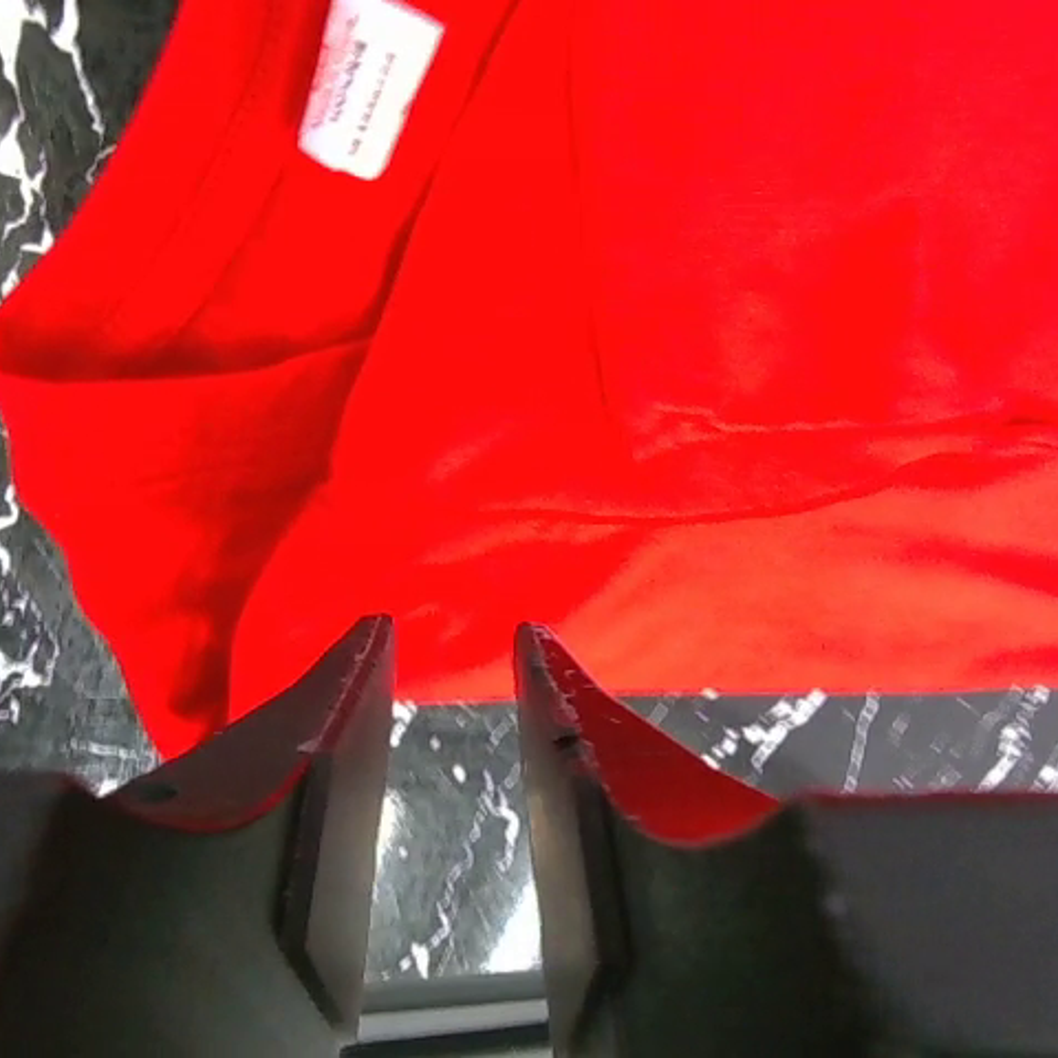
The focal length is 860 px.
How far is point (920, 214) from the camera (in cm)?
21.2
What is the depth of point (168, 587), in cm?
17.1
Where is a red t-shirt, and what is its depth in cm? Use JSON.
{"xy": [721, 351], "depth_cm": 20.5}
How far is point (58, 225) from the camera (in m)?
0.150
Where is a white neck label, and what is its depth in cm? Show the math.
Pixel: (380, 42)
Edges: (317, 70), (411, 101)
Apparent span = sqrt((411 - 317)^2 + (101 - 70)^2) = 99 px
Actual span: about 1.6 cm
Depth = focal length * actual span / apparent span = 860 * 1.6 / 99 = 13.9 cm
